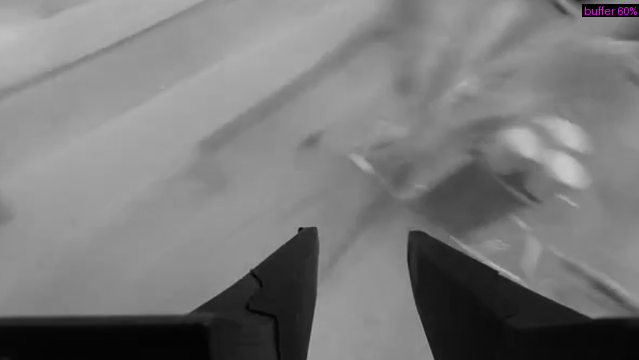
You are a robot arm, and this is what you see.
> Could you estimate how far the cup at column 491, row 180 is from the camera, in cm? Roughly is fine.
22 centimetres
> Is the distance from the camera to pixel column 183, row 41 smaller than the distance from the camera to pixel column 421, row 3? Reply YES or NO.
YES
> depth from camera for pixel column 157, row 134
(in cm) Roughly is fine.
23 centimetres
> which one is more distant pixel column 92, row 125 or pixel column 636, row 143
Pixel column 636, row 143
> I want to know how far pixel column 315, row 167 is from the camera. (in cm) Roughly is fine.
26 centimetres
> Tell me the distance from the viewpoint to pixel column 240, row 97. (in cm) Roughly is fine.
26 centimetres
